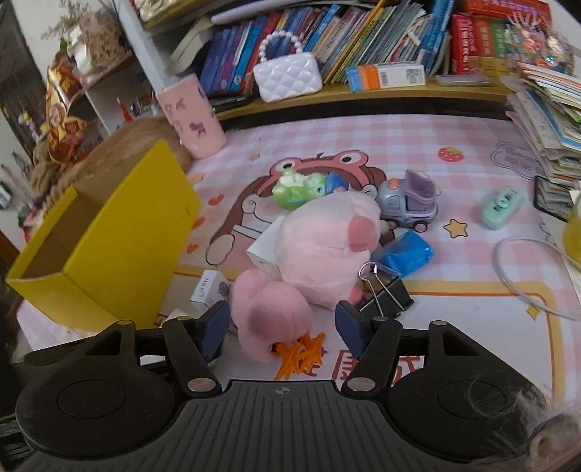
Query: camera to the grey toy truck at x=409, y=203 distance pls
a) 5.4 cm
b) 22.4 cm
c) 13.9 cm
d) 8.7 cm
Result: b
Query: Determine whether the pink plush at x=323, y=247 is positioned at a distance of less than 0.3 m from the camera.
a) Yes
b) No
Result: a
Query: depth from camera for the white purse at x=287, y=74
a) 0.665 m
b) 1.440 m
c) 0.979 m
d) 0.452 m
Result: d
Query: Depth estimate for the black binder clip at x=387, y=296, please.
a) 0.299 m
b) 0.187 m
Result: b
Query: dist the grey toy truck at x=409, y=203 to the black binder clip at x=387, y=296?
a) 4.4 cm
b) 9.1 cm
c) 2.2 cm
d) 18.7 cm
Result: b
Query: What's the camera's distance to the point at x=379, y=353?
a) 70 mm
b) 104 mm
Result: a
